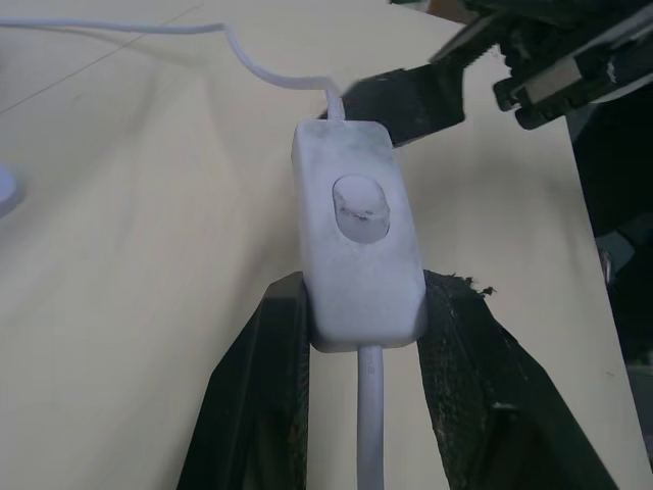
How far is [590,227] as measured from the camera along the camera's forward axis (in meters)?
0.30

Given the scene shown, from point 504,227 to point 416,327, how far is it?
0.744 feet

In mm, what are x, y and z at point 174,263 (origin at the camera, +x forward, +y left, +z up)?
(210, 79, -9)

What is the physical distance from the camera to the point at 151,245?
21.4 cm

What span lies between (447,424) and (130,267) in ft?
0.59

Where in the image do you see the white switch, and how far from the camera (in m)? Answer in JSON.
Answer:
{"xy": [357, 234], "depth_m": 0.087}

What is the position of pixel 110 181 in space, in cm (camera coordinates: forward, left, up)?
(24.0, 13.0, 3.9)

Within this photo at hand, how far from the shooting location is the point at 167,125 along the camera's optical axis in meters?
0.29

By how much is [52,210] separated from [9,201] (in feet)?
0.06

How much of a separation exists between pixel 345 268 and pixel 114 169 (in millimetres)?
219

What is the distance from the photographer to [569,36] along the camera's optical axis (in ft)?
0.41

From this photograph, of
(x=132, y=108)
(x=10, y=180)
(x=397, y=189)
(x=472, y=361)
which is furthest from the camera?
(x=132, y=108)

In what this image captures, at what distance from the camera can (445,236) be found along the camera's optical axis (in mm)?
261

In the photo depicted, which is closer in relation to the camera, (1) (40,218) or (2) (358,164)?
(2) (358,164)

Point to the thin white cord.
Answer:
(255, 67)

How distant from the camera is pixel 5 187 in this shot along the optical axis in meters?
0.20

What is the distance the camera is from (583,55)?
0.13m

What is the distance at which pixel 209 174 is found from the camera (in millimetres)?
259

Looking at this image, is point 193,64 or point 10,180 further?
point 193,64
